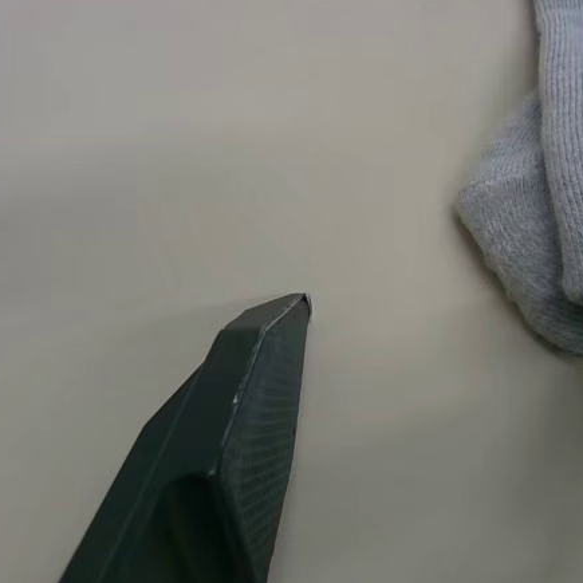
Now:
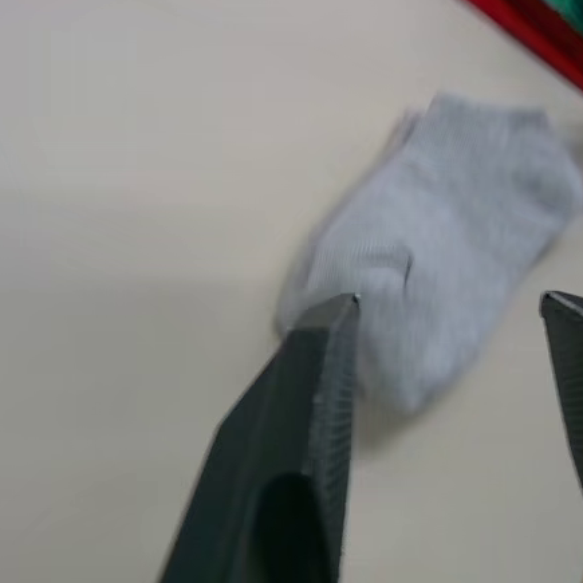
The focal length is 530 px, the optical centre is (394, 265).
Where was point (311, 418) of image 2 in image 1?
on the gripper
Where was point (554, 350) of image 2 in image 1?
on the gripper
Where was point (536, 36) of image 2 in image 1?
out of view
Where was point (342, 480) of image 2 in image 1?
on the gripper
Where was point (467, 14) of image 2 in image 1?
out of view
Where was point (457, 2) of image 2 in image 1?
out of view
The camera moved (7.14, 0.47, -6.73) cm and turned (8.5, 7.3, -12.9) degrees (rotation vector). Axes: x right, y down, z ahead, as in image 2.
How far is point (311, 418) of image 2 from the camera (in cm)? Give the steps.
In image 1: it moves with the camera, so can't triangulate
Estimated depth ≈ 6.3 cm
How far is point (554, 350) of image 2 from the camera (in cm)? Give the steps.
In image 1: it moves with the camera, so can't triangulate
Estimated depth ≈ 9.7 cm
